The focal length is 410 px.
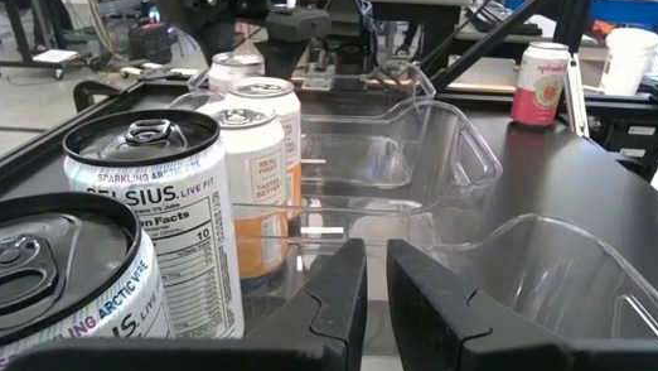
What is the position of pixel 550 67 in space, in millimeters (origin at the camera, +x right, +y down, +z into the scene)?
(328, -175, 588)

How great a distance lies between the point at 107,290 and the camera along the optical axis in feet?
0.31

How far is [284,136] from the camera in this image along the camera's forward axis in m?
0.27

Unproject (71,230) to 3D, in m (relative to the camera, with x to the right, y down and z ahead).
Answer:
(-0.066, 0.011, 0.107)

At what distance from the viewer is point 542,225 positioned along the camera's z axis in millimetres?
206

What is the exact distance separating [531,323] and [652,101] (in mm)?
858

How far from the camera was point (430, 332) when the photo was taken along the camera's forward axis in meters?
0.07

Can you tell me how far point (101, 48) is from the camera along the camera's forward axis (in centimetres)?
353.2

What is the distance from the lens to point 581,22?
0.64 m

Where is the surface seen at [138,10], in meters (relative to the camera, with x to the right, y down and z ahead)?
(-1.700, -1.558, 3.679)

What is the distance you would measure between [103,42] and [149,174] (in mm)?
3931

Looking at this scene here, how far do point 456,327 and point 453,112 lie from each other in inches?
12.41

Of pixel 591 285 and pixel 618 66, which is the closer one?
pixel 591 285

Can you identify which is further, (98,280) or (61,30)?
(61,30)

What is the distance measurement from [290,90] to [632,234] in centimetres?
34.6

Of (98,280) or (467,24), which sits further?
(467,24)

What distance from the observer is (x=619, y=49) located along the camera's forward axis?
3.10m

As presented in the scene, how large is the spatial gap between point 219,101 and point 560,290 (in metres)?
0.23

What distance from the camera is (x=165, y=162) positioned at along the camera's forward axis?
0.475ft

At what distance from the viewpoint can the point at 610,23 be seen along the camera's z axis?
3.61 m

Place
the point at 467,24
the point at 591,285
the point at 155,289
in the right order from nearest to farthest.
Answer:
the point at 155,289, the point at 591,285, the point at 467,24

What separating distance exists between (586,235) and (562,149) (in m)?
0.42

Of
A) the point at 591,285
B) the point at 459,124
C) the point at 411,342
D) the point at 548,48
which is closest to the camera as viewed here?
the point at 411,342
